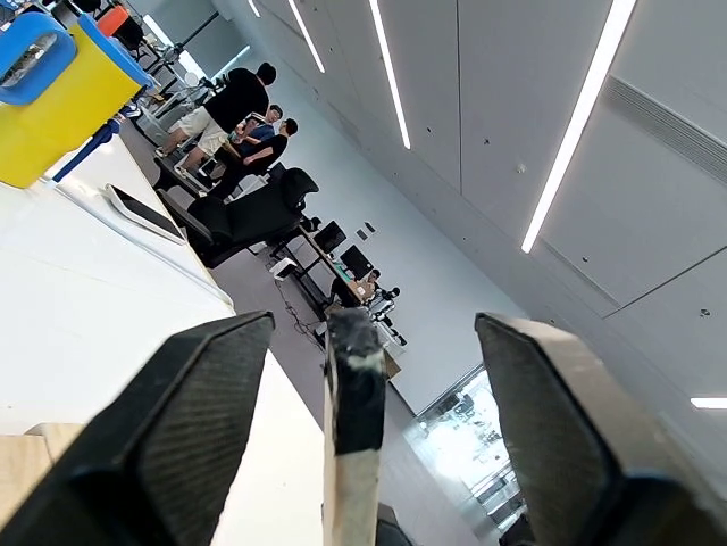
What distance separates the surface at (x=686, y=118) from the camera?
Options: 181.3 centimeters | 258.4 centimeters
181.3 centimeters
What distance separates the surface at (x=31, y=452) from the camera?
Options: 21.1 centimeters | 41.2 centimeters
21.1 centimeters
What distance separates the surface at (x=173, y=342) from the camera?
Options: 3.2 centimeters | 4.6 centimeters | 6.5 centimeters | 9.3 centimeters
6.5 centimeters
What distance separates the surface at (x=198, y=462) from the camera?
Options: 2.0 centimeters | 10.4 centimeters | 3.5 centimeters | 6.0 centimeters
6.0 centimeters
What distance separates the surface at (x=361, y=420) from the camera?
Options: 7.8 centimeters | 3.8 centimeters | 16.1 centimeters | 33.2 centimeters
7.8 centimeters
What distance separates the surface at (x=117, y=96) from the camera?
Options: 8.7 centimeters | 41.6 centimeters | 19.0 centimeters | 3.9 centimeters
41.6 centimeters
